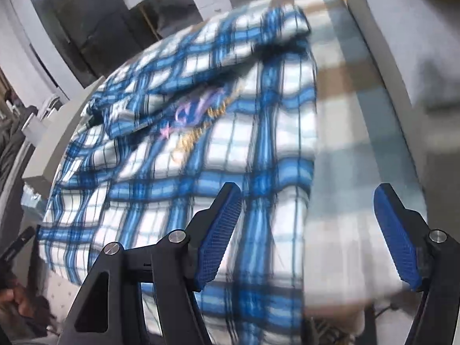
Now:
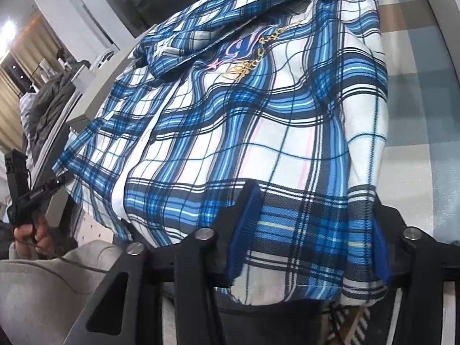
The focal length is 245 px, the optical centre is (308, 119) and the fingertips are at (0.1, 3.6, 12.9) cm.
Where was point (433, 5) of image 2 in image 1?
[379, 64]
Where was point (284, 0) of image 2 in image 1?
[232, 66]
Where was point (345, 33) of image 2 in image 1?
[286, 104]
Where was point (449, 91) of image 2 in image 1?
[398, 156]
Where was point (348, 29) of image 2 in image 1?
[288, 100]
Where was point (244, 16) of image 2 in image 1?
[196, 82]
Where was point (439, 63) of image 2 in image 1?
[387, 128]
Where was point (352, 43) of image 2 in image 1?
[291, 117]
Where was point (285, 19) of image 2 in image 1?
[231, 83]
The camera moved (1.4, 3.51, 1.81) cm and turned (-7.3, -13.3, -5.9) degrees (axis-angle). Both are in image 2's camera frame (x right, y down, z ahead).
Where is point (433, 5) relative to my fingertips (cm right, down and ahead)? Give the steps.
In image 1: (379, 64)
Lens distortion: too large to triangulate
Depth ~ 19.4 cm
Right of the camera ~ 12.0 cm
Down from the camera ~ -11.0 cm
Offset = (right, down, depth) - fingertips = (12.0, -11.0, 19.4) - (0.1, 3.6, 12.9) = (11.9, -14.6, 6.5) cm
Between the fingers? no
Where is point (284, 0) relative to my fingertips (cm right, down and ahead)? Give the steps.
In image 1: (232, 66)
Lens distortion: too large to triangulate
Depth ~ 28.2 cm
Right of the camera ~ -3.1 cm
Down from the camera ~ -15.2 cm
Offset = (right, down, depth) - fingertips = (-3.1, -15.2, 28.2) - (0.1, 3.6, 12.9) = (-3.2, -18.8, 15.3) cm
Between the fingers? no
